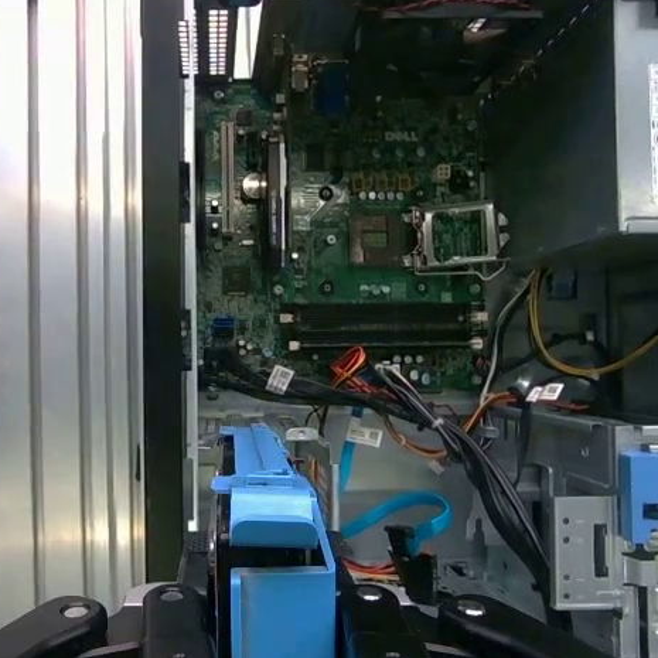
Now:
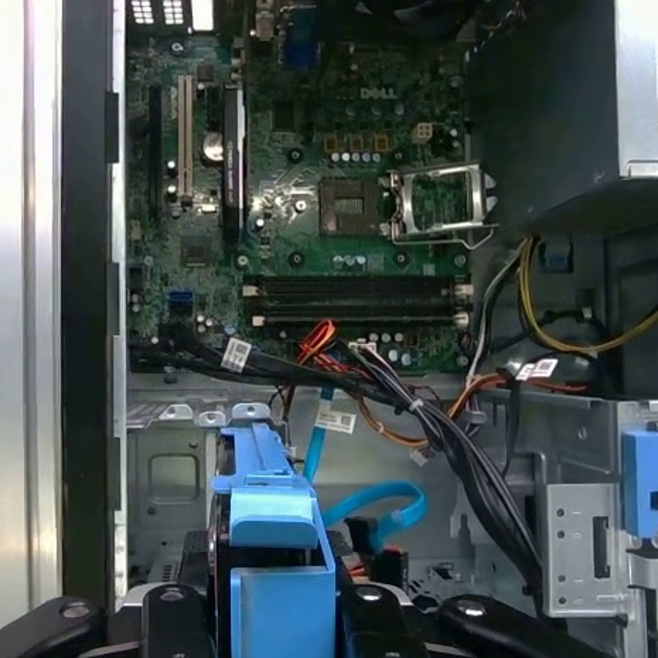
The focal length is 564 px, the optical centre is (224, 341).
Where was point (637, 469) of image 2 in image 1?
[632, 484]
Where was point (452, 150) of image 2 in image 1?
[468, 189]
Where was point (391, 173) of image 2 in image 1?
[413, 210]
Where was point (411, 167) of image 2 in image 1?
[431, 204]
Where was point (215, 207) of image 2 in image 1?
[254, 241]
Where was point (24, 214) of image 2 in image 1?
[78, 245]
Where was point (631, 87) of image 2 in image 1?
[629, 152]
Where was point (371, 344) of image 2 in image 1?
[395, 366]
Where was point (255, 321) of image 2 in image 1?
[291, 346]
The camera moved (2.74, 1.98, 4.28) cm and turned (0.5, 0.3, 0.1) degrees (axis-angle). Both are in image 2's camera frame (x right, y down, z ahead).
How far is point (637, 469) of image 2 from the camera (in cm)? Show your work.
Match in image 1: (632, 484)
Lens distortion: too large to triangulate
Depth by eye ≈ 24.7 cm
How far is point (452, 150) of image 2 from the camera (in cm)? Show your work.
Match in image 1: (468, 189)
Lens distortion: small
Corrected for the turn = (468, 189) rotated by (-0.5, -0.3, -0.1) degrees = (464, 194)
Parallax in y = 194 - 150 = 44 px
Pixels from centre = 194 - 341 = -147 px
Depth = (focal length × move down - pixels from centre × move ahead) / parallax = (564 × 1.98 - (-147) × 4.28) / 44 = (1116.72 - (-629.16)) / 44 = 1745.88 / 44 = 39.7 cm
